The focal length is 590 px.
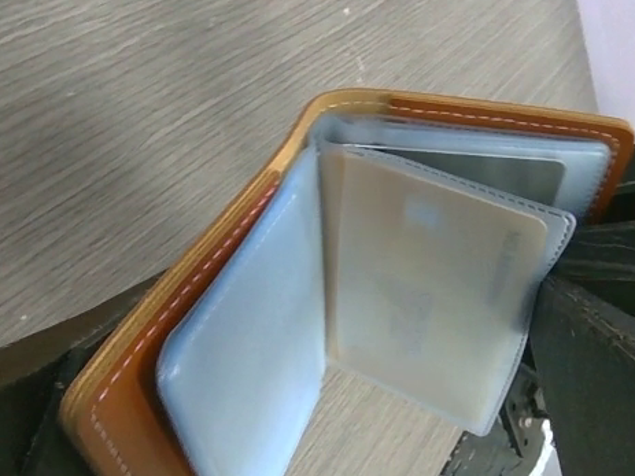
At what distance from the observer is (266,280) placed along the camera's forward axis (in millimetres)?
117

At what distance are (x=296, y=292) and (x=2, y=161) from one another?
0.124 meters

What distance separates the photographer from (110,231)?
0.227 metres

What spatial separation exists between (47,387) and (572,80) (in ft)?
1.963

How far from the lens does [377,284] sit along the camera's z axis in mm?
144

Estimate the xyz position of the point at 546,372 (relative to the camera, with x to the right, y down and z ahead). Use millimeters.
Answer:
(51, 30, 128)

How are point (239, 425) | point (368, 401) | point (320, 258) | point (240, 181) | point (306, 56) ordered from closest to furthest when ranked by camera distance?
point (239, 425), point (320, 258), point (240, 181), point (306, 56), point (368, 401)

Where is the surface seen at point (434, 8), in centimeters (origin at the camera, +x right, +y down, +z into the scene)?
(7.8, -15.4, 38.5)

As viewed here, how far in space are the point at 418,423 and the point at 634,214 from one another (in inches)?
10.27

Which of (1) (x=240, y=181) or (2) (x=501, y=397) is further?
(1) (x=240, y=181)

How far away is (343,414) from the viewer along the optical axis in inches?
12.81

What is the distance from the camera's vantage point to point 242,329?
11.1 cm

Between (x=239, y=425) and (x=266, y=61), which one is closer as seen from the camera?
(x=239, y=425)

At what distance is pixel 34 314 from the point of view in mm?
209

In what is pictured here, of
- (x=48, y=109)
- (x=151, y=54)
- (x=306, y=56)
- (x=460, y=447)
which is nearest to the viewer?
(x=48, y=109)

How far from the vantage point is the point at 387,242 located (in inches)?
5.39

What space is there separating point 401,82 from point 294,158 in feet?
0.839

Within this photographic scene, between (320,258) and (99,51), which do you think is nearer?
(320,258)

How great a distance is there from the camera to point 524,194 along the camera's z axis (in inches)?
5.34

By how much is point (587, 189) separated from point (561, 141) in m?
0.016

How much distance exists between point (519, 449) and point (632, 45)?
0.434m

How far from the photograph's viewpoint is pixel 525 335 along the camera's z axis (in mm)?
141

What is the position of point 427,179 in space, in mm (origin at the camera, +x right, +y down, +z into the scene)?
(24, -13, 125)
